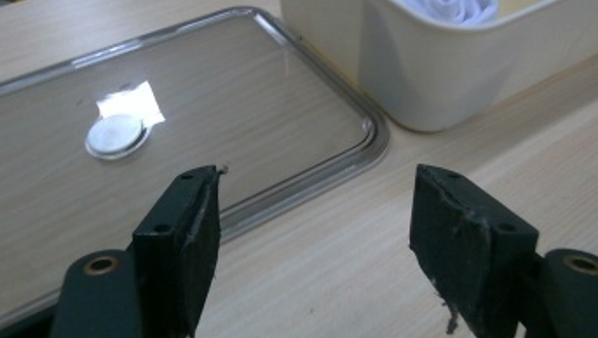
[INFO] the box at column 441, row 70 depth from viewpoint: 197 millimetres
[INFO] lens-to-disc at column 115, row 136 distance: 235 millimetres
[INFO] the point at column 49, row 7 minus the point at column 468, row 105 depth: 119 millimetres
[INFO] estimated depth of the point at column 577, row 159: 224 millimetres
[INFO] nearer item, the point at column 297, row 40 vs the point at column 434, row 298: the point at column 434, row 298
[INFO] the point at column 577, row 159–the box at column 441, row 70 distance: 103 millimetres
